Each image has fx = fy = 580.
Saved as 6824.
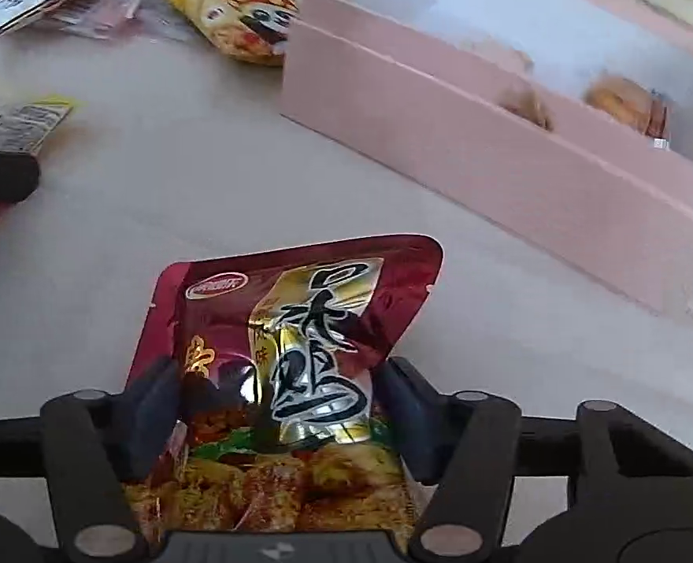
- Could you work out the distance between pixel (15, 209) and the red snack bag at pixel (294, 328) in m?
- It's about 0.138 m.
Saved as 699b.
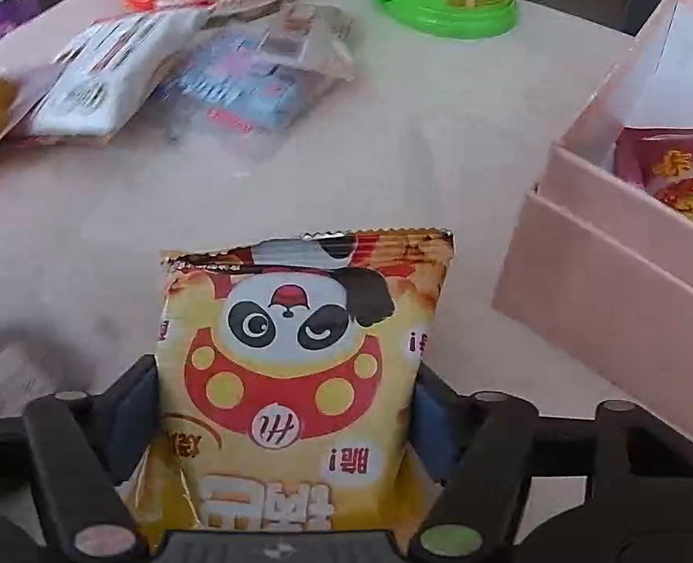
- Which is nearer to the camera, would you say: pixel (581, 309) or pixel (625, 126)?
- Pixel (581, 309) is closer to the camera.
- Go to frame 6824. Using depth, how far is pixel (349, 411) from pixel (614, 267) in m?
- approx 0.159 m
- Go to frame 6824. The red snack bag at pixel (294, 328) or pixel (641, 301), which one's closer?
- The red snack bag at pixel (294, 328).
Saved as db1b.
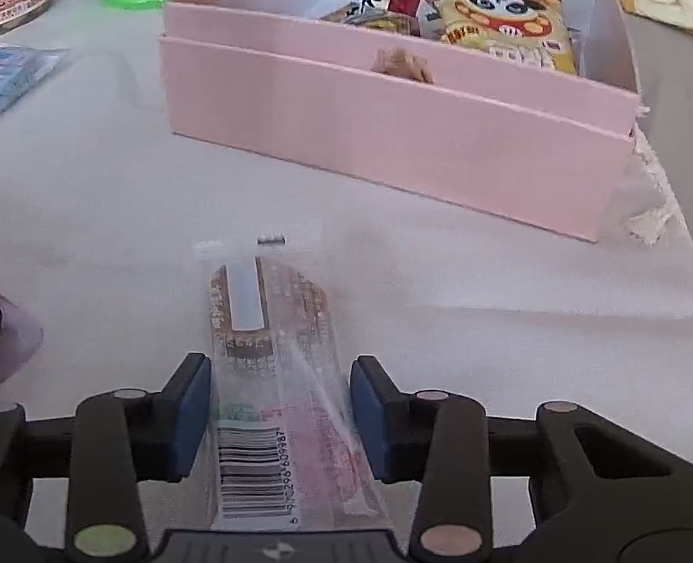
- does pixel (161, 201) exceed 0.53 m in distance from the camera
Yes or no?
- no
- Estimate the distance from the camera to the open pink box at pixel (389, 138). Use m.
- The open pink box at pixel (389, 138) sits about 0.225 m away.
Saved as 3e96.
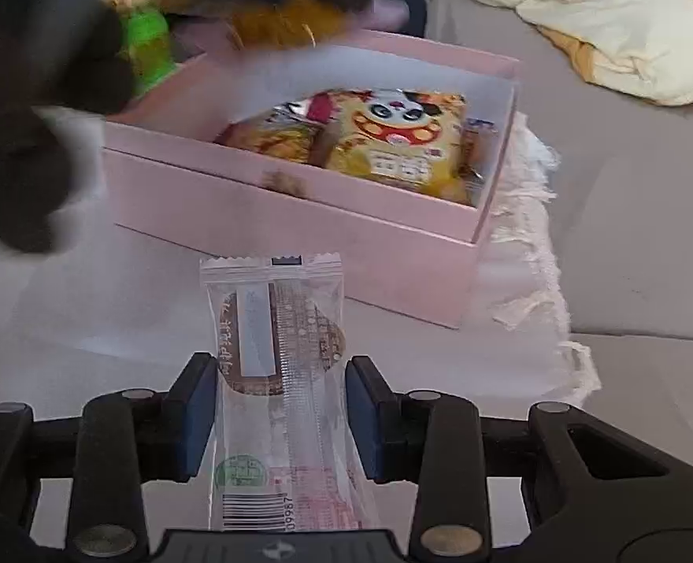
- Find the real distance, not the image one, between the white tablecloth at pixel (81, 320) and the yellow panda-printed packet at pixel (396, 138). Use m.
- I get 0.185 m.
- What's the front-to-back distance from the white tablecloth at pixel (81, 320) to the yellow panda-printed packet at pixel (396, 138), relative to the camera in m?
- It's 0.043 m deeper.
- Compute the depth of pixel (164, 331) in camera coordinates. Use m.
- Depth: 0.261 m.
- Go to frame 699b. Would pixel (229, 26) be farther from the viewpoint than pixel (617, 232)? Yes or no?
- yes
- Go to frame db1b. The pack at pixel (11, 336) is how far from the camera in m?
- I'd estimate 0.175 m.
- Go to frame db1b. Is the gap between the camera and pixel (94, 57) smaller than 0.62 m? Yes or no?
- yes
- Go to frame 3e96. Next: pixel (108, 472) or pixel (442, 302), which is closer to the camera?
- Pixel (108, 472), by the look of it.
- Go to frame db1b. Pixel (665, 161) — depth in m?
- It's 0.433 m away.
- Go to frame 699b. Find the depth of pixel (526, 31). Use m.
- 0.309 m, roughly.
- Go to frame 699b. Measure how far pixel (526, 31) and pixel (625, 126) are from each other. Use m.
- ~0.100 m
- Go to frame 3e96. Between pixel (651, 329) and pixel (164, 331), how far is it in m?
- Close to 0.362 m.
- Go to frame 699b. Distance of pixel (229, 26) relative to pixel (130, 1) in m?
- Close to 0.079 m.
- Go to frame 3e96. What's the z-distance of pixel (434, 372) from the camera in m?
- Around 0.256 m.
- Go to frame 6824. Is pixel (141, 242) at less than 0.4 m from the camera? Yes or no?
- yes
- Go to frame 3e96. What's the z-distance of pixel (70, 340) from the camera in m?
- About 0.251 m from the camera.
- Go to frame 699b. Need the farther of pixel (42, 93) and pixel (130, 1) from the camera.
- Farther: pixel (130, 1)
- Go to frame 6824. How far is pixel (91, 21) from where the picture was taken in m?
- Its depth is about 0.274 m.
